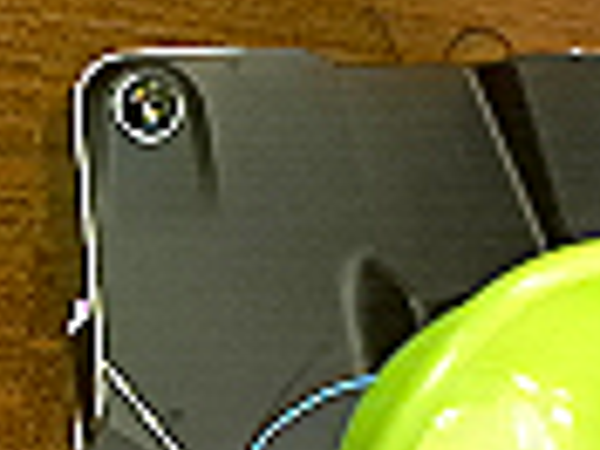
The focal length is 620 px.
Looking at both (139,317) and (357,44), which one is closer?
(139,317)

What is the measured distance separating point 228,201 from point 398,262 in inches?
6.63

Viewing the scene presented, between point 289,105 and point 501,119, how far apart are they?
23.9cm

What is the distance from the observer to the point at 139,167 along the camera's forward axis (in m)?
0.46

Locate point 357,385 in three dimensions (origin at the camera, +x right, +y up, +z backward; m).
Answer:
(0.041, -0.118, -0.459)

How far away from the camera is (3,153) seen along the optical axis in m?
0.70

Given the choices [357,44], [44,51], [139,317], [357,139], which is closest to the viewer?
[139,317]

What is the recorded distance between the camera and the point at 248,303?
0.46 metres

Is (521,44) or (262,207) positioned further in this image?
(521,44)

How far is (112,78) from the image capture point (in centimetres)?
47.2

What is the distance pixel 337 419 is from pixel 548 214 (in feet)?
0.98

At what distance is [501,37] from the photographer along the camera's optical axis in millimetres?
1009

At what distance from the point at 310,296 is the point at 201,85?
192 mm

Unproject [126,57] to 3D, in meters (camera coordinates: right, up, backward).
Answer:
(-0.138, 0.132, -0.481)

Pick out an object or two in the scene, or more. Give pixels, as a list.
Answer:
- thin blue cable (269,432)

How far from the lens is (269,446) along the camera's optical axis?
425mm

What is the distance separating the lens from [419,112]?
635mm

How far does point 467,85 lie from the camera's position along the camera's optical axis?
669 mm
